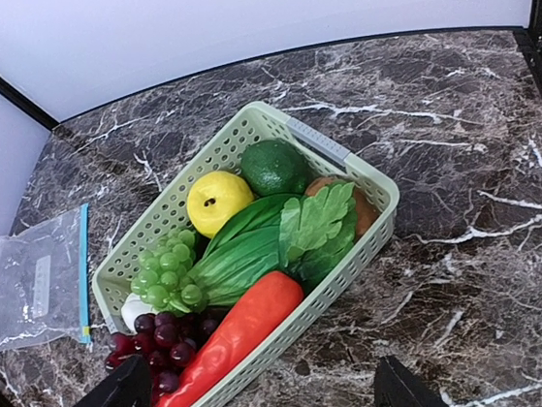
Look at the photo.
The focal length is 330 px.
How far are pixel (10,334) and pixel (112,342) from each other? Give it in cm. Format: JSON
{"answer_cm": 50.7}
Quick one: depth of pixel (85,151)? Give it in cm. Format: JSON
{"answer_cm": 65.2}
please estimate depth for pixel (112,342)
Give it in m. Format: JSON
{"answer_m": 0.237}
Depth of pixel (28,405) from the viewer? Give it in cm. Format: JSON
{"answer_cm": 41.5}
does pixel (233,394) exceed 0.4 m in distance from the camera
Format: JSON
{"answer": false}
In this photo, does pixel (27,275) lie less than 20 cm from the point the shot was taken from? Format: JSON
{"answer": false}
